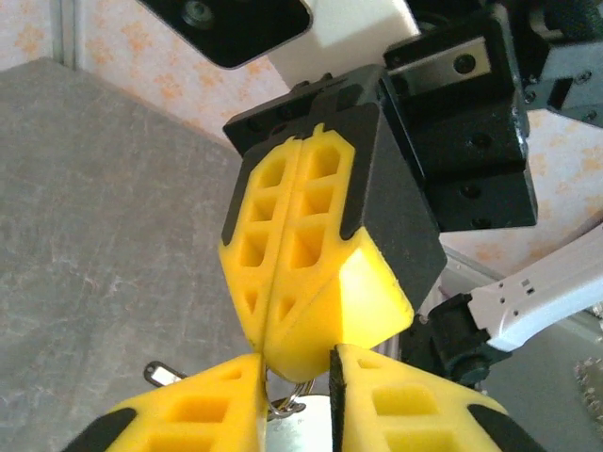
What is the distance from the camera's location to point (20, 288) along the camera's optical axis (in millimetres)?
392

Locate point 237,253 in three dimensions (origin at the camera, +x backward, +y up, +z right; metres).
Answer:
(-0.105, -0.008, -0.017)

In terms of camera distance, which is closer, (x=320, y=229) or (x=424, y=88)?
(x=320, y=229)

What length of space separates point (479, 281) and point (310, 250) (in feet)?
2.401

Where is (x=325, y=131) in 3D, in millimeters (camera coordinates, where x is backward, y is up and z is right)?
(-105, 27, 8)

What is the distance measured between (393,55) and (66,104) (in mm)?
657

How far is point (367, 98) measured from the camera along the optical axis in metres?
0.101

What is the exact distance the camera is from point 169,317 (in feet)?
1.427

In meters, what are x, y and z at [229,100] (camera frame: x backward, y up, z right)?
(-0.688, 0.236, -0.126)

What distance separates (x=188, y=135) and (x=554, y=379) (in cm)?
73.8

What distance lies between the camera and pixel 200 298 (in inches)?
18.43

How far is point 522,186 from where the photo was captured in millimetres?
113

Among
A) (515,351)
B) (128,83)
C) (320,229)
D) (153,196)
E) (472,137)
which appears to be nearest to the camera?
(320,229)

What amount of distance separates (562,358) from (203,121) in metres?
0.763

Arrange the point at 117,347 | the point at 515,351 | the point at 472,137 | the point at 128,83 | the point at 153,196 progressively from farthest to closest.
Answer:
the point at 128,83 → the point at 515,351 → the point at 153,196 → the point at 117,347 → the point at 472,137

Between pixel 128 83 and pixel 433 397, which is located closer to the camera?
pixel 433 397

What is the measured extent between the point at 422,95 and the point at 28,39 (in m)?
0.761

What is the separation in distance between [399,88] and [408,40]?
0.014 m

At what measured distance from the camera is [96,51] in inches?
27.35

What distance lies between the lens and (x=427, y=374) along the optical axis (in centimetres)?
7.3

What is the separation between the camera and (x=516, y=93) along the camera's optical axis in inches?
4.14

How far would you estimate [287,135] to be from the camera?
0.118 m
